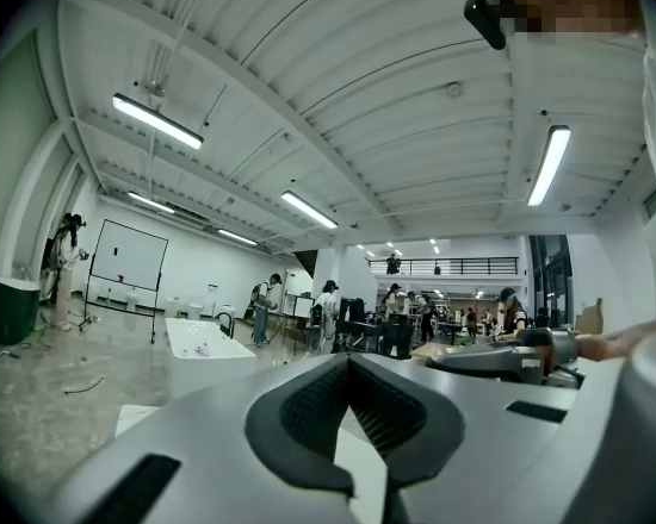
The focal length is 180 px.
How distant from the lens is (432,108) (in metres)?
1.235

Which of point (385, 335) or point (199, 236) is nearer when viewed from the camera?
point (385, 335)

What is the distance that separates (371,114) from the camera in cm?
149.8

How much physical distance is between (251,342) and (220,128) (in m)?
4.243

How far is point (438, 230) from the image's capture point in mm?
3248

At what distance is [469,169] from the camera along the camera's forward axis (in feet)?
5.814

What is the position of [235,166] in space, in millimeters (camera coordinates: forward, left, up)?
(2631, 1526, 1559)

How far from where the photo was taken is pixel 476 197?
220.0cm

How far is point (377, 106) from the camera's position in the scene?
138.9cm

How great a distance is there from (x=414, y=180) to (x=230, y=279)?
5.487 m

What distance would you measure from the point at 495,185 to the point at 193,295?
23.720 ft

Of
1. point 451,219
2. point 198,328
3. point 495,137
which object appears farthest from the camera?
point 451,219

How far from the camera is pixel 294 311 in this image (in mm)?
4014

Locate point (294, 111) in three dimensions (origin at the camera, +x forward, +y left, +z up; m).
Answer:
(1.572, 0.386, 1.569)

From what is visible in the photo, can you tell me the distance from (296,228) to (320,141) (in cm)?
293.0

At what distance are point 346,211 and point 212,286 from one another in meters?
4.482

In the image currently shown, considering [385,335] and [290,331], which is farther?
[290,331]

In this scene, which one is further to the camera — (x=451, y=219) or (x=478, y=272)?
(x=478, y=272)

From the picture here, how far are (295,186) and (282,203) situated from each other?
2.533 ft

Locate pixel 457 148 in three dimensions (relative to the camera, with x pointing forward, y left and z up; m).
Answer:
(1.552, -1.432, 1.322)

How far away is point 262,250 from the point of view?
5.640 metres

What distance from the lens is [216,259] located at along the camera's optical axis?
16.794 ft

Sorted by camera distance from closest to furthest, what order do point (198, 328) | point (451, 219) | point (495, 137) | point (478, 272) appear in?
point (495, 137)
point (198, 328)
point (451, 219)
point (478, 272)
